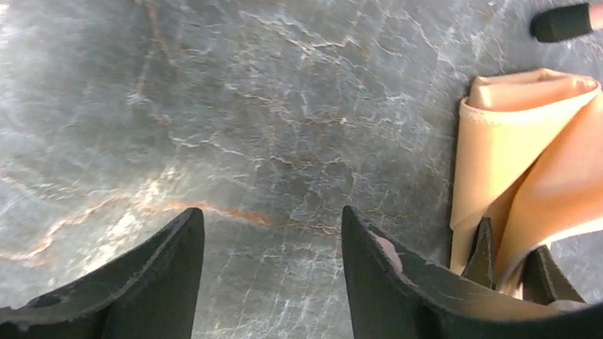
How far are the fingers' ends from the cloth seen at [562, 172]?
19 cm in a straight line.
